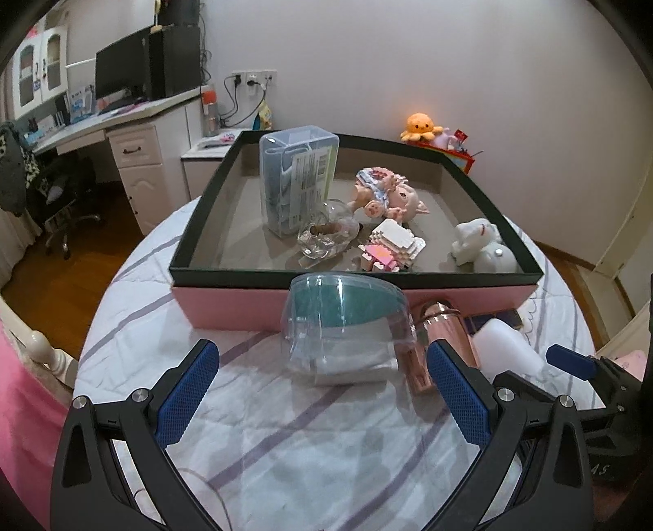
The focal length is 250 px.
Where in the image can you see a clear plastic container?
[298, 176]

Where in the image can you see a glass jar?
(327,235)

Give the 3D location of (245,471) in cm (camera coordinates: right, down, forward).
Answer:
(-4.0, 11.0, 9.9)

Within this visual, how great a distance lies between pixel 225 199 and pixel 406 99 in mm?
1252

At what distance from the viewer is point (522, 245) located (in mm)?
177

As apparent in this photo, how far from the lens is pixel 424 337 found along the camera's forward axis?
138mm

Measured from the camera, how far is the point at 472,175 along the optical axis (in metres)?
1.27

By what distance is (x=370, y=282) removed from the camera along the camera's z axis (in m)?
0.11

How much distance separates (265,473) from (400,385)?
99 millimetres

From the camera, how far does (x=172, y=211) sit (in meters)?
1.03

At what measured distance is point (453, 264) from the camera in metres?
0.22

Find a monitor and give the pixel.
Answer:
[123, 74]

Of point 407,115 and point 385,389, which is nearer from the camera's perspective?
point 385,389

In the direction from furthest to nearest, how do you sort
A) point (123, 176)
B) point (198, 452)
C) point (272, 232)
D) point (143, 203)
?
point (143, 203)
point (123, 176)
point (272, 232)
point (198, 452)

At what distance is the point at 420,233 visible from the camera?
25.0 cm

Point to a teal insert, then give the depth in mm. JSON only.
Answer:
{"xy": [345, 303], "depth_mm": 103}

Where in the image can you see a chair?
(61,196)

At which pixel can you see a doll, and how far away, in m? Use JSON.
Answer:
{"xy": [392, 196], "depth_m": 0.229}

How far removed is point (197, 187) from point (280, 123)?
1.816 ft

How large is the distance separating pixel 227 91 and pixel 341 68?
23.85 inches

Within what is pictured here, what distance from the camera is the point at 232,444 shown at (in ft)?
0.36

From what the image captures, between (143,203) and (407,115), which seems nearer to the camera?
(143,203)

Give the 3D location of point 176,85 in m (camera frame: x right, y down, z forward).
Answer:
(-0.662, -0.842, 0.780)
